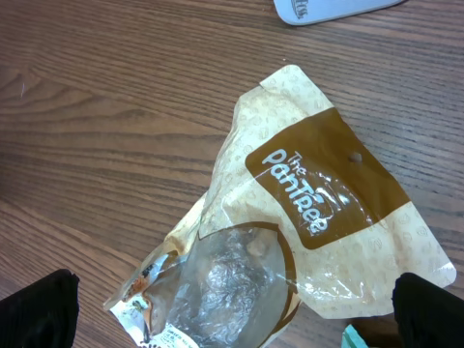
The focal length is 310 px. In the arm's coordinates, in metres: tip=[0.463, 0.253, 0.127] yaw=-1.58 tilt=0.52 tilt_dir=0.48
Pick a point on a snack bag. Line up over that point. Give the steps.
Snack bag: pixel (303, 231)
Spot straight below the gripper: (284, 239)
Offset right in the image ≈ 0.011 m
Offset up in the image ≈ 0.005 m
Image right, in the arm's axes = (cos(yaw), sin(yaw)) = (cos(-1.58), sin(-1.58)) = (-0.009, -1.000)
Image up, in the arm's axes = (-sin(yaw), cos(yaw)) = (1.000, -0.009)
Move = offset right · image right + offset up · image up = 0.011 · (-0.009, -1.000) + 0.005 · (1.000, -0.009) = (0.005, -0.011) m
Target = tip + move = (0.463, 0.253) + (0.005, -0.011) = (0.468, 0.242) m
Length of the move = √(0.005² + (-0.011)²) = 0.012 m
Already lined up (within 0.02 m)? 0.012 < 0.02, so yes
